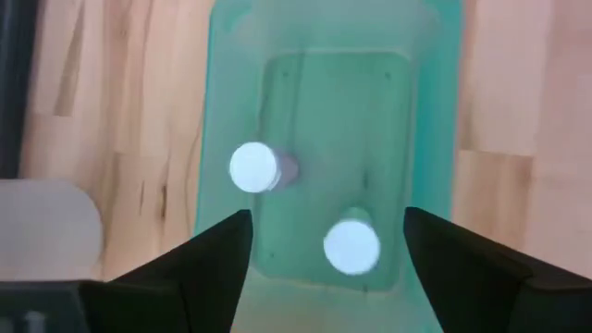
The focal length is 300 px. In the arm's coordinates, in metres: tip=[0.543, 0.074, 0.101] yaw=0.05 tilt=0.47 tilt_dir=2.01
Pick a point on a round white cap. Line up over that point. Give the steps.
Round white cap: at (352, 241)
Going straight down, the gripper lands at: (342, 209)
Error right in the image ≈ 0.008 m
Error up in the image ≈ -0.014 m
Image right, in the arm's axes = (cos(yaw), sin(yaw)) = (cos(0.05), sin(0.05)) = (0.999, 0.050)
Image up, in the arm's axes = (-sin(yaw), cos(yaw)) = (-0.050, 0.999)
Move = error right · image right + error up · image up = 0.008 · (0.999, 0.050) + (-0.014) · (-0.050, 0.999) = (0.009, -0.014) m
Target = tip + move = (0.543, 0.074) + (0.009, -0.014) = (0.552, 0.060) m
Distance to move = √(0.009² + (-0.014)²) = 0.017 m
Lined up before moving (within 0.02 m)? 0.017 < 0.02, so yes
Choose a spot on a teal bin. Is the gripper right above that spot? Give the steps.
Teal bin: at (334, 69)
Going straight down, the gripper lands at: (342, 209)
Error right in the image ≈ -0.004 m
Error up in the image ≈ 0.099 m
Image right, in the arm's axes = (cos(yaw), sin(yaw)) = (cos(0.05), sin(0.05)) = (0.999, 0.050)
Image up, in the arm's axes = (-sin(yaw), cos(yaw)) = (-0.050, 0.999)
Move = error right · image right + error up · image up = -0.004 · (0.999, 0.050) + 0.099 · (-0.050, 0.999) = (-0.009, 0.099) m
Target = tip + move = (0.543, 0.074) + (-0.009, 0.099) = (0.534, 0.173) m
Distance to move = √((-0.009)² + 0.099²) = 0.099 m
Lined up (within 0.02 m)? 0.099 ≥ 0.02, so no
